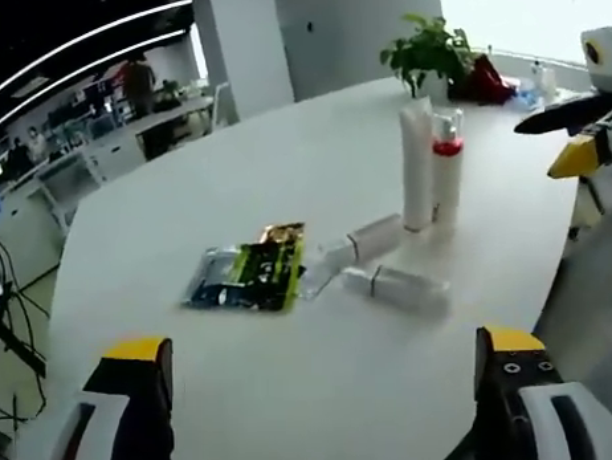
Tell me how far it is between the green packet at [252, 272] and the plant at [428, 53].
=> 92.2 cm
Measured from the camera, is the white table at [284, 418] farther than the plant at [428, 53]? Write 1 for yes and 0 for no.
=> 0
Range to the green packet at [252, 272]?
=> 37.4 cm
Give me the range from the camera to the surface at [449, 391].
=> 19.7 cm
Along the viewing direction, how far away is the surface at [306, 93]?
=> 353.7 cm
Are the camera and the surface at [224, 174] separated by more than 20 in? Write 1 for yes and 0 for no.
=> 1
